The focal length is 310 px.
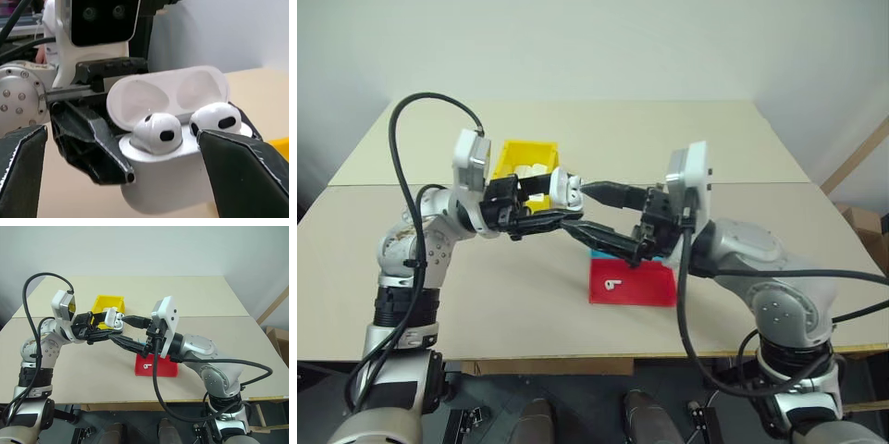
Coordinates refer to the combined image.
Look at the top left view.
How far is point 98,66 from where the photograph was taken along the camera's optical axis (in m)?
0.173

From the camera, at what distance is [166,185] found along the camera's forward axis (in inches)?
4.77

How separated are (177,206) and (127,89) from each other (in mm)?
54

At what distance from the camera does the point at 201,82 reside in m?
0.137

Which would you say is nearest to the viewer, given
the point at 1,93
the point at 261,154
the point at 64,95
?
the point at 261,154

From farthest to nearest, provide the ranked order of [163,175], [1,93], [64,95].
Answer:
[1,93] > [64,95] > [163,175]

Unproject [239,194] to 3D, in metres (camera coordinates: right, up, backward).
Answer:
(0.024, -0.022, -0.082)

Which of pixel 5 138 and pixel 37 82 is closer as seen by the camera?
pixel 5 138

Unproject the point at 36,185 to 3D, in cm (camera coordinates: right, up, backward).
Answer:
(-3.0, -2.1, -8.3)

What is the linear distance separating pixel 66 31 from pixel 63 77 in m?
0.030

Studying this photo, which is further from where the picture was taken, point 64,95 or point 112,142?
point 64,95

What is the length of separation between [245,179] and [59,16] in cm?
13.8

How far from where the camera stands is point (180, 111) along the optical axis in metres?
0.129

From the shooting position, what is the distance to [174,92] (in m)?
0.133

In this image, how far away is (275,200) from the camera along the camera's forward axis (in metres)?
0.069

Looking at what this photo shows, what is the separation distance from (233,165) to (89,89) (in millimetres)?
101

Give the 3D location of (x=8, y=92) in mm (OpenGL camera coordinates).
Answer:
(-102, 12, -223)

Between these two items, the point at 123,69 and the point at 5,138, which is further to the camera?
the point at 123,69

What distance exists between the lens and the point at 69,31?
0.559ft

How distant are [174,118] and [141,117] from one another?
1.5 centimetres

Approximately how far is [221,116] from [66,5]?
0.323 feet

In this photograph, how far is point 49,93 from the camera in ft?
0.529

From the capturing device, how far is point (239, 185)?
0.270 feet
